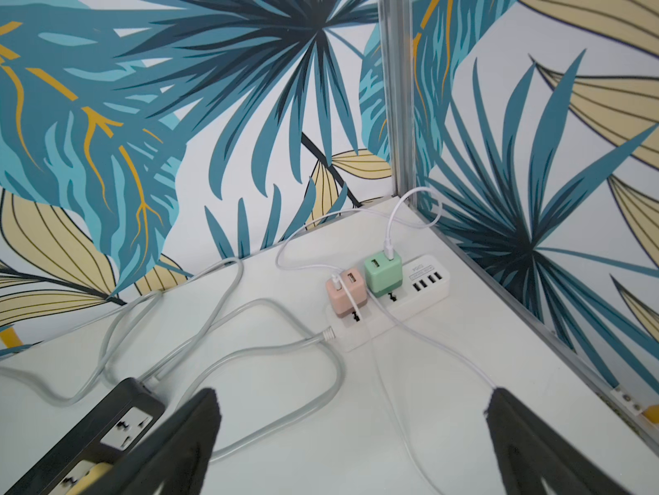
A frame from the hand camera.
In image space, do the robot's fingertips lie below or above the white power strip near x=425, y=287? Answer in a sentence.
In the frame, the robot's fingertips are below the white power strip near x=425, y=287.
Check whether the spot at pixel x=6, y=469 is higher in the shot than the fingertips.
No.
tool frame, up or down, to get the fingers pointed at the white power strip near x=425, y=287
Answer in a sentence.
Go down.
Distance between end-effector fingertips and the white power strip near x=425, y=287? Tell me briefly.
25.7 cm away.
